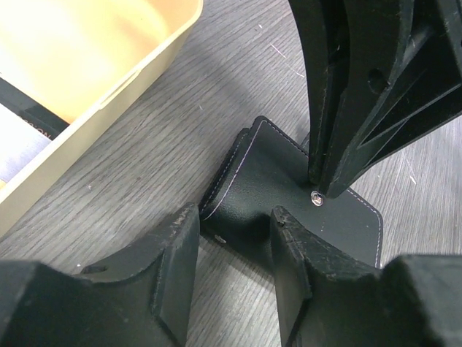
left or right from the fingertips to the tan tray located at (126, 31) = left
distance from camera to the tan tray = 172 millimeters
